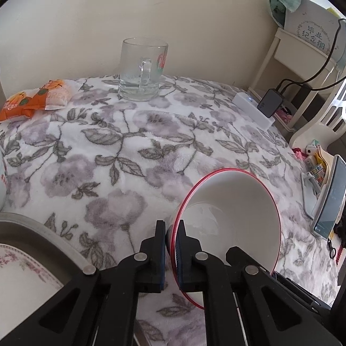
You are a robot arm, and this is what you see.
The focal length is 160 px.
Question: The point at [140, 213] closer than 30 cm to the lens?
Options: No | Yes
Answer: Yes

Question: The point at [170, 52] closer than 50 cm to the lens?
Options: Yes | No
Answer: Yes

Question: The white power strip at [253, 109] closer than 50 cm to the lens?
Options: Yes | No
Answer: Yes

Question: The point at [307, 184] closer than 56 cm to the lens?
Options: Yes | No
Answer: Yes

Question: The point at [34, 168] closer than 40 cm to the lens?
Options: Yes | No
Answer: Yes

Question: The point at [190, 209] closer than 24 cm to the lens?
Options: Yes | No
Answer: Yes

